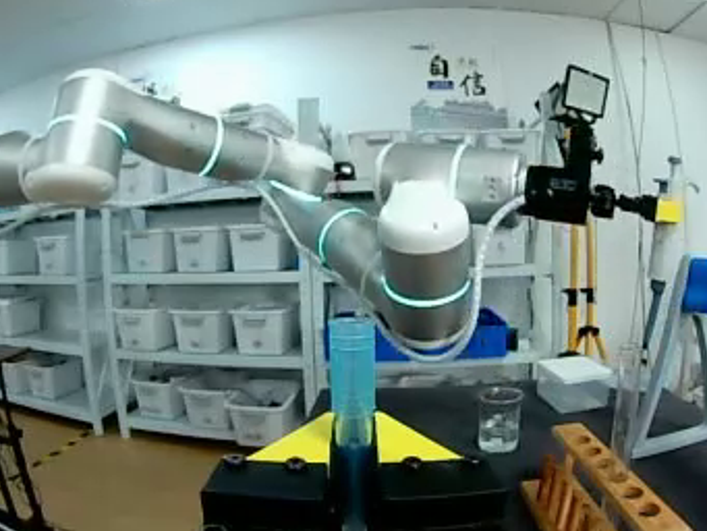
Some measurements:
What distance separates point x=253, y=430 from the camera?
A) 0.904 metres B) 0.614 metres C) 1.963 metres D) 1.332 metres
C
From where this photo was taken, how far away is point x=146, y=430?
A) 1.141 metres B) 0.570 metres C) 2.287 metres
C
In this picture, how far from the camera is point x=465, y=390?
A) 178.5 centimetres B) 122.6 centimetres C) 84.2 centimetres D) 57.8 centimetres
C
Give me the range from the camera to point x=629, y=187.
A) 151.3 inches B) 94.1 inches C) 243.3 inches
B
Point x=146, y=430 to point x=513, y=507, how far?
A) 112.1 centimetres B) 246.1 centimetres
B
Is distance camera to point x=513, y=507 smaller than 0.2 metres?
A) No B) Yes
A
